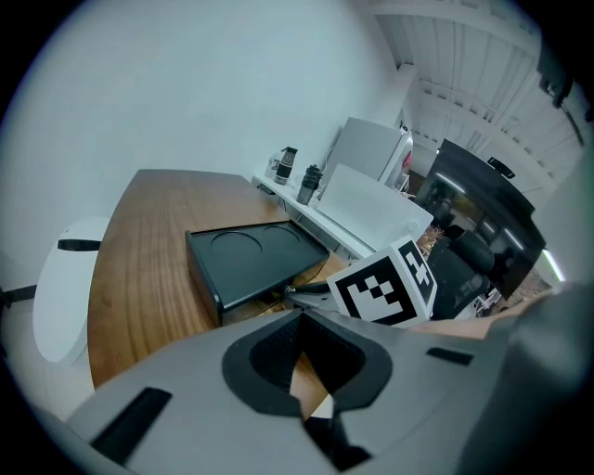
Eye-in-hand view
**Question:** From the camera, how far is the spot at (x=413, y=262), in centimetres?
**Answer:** 9.8 cm

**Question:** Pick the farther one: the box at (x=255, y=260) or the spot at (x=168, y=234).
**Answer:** the spot at (x=168, y=234)

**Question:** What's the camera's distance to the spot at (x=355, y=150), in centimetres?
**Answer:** 96.1 cm

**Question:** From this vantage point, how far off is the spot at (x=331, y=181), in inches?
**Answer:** 23.8 in

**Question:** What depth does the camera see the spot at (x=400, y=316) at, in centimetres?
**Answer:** 8.3 cm

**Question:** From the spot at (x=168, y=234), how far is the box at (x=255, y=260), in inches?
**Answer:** 9.2 in

